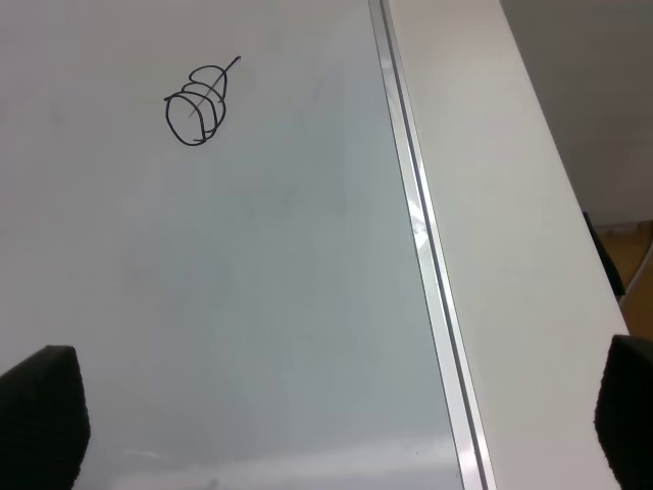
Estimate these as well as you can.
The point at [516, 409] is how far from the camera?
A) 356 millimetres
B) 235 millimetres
A
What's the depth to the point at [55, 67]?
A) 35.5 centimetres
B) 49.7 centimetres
B
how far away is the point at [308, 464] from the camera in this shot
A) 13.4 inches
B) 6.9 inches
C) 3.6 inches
A
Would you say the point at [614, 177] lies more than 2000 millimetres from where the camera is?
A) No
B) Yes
A
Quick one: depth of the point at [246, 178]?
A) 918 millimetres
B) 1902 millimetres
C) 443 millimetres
C
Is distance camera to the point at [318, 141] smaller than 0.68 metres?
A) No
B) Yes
B
